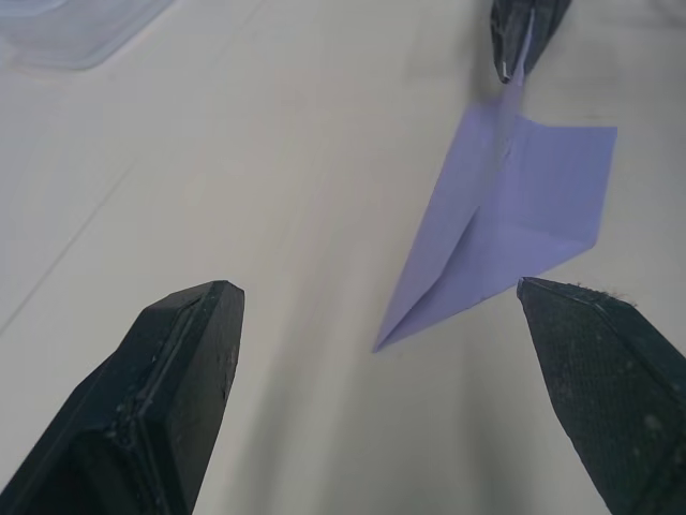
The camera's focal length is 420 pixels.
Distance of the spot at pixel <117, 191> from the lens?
Around 306 mm
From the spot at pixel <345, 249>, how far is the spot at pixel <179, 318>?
Around 152 mm
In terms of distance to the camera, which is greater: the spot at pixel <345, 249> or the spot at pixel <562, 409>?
The spot at pixel <345, 249>
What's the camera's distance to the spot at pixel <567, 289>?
Around 86 mm
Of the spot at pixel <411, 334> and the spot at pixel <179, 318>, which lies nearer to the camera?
The spot at pixel <179, 318>
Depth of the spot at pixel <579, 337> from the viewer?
Around 76 mm
